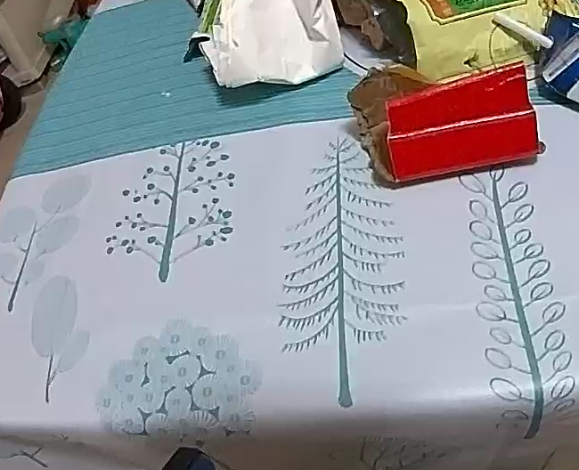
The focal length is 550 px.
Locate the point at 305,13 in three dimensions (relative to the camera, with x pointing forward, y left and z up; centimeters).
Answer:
(34.4, -0.5, 14.7)

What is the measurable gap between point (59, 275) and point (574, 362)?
0.294 metres

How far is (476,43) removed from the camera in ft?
1.050

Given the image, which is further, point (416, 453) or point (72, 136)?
point (72, 136)

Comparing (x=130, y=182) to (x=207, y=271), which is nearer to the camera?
(x=207, y=271)

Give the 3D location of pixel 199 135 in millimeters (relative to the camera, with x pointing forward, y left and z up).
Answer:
(361, 61, 66)

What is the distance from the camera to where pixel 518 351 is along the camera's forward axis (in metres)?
0.224

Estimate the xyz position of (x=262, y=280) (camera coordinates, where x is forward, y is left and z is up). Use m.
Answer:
(0.281, 0.014, -0.023)

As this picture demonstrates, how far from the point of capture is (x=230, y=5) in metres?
0.331

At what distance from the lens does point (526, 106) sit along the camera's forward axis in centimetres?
26.0

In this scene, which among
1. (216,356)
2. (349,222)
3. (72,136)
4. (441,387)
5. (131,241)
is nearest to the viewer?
(441,387)

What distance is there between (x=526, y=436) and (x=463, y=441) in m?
0.033

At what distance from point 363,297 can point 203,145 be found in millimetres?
159

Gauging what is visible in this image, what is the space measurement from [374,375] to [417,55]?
19.9cm

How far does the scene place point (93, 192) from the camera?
1.175ft

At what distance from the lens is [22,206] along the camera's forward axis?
373mm

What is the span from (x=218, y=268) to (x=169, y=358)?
55 millimetres

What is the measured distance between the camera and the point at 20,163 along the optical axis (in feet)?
1.336

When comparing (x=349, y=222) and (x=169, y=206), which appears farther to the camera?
(x=169, y=206)

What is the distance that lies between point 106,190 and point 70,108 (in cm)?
12.5

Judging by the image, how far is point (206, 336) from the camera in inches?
10.65

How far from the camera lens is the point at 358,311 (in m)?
0.257

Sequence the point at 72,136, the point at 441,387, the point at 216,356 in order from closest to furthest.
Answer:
the point at 441,387, the point at 216,356, the point at 72,136
